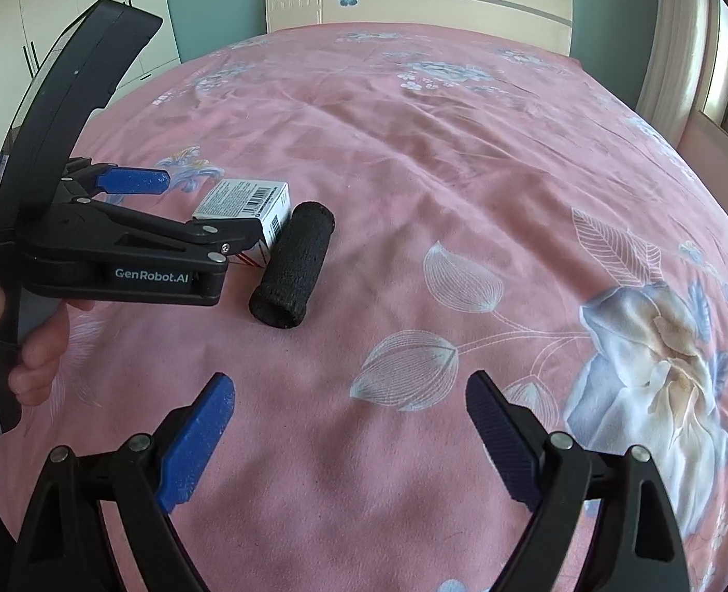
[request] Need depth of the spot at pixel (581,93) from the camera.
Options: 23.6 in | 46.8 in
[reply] 23.6 in
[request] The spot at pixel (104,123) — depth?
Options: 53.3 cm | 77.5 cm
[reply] 53.3 cm
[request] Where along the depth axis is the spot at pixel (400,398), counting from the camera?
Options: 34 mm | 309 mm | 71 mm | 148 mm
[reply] 148 mm
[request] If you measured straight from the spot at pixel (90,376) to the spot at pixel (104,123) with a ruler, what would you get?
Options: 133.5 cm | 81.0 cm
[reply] 81.0 cm
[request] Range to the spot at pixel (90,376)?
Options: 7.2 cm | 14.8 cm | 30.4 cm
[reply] 14.8 cm
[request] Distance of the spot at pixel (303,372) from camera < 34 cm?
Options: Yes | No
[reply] Yes
